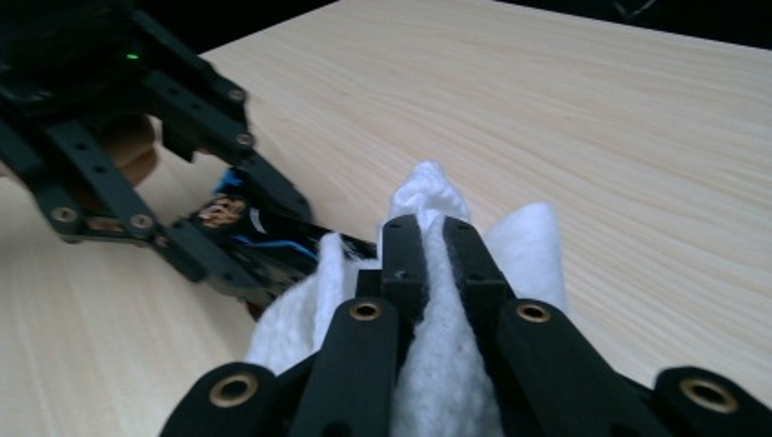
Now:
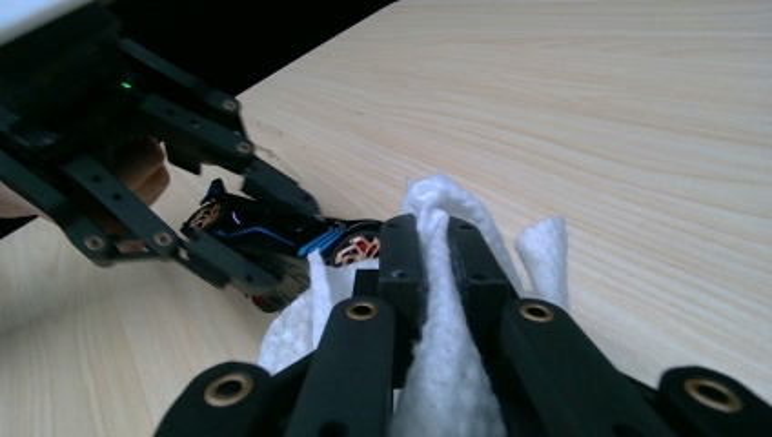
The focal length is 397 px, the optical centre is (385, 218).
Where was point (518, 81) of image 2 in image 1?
[506, 89]
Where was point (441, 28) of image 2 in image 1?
[433, 21]
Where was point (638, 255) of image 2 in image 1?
[607, 274]
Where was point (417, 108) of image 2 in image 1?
[406, 99]
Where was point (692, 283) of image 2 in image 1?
[652, 304]
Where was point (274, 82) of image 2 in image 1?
[253, 45]
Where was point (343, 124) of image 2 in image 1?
[327, 103]
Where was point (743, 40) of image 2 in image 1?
[707, 90]
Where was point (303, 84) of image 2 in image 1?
[285, 53]
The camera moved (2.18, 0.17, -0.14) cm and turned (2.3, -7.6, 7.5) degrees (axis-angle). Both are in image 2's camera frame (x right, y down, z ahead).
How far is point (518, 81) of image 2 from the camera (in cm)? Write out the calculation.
Same point in image 1: (506, 89)
Lens distortion: small
Without the rotation = (506, 89) rotated by (-2.3, 7.6, -7.5) degrees = (546, 82)
Disparity in x = 546 - 518 = 28 px
Pixels from centre = 546 - 385 = 161 px
Depth = (focal length * move right - pixels from centre * move ahead) / disparity = (397 * 2.18 - 161 * (-0.14)) / 28 = (865.46 - (-22.54)) / 28 = 888 / 28 = 31.7 cm
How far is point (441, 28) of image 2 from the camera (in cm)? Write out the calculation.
Same point in image 1: (433, 21)
Lens distortion: small
Without the rotation = (433, 21) rotated by (-2.3, 7.6, -7.5) degrees = (461, 29)
Disparity in x = 461 - 441 = 20 px
Pixels from centre = 461 - 385 = 76 px
Depth = (focal length * move right - pixels from centre * move ahead) / disparity = (397 * 2.18 - 76 * (-0.14)) / 20 = (865.46 - (-10.64)) / 20 = 876.1 / 20 = 43.8 cm
